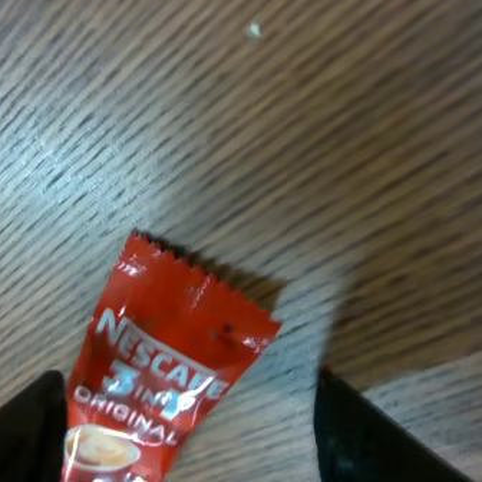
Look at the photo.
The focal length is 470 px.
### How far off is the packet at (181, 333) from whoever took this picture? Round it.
9 cm.

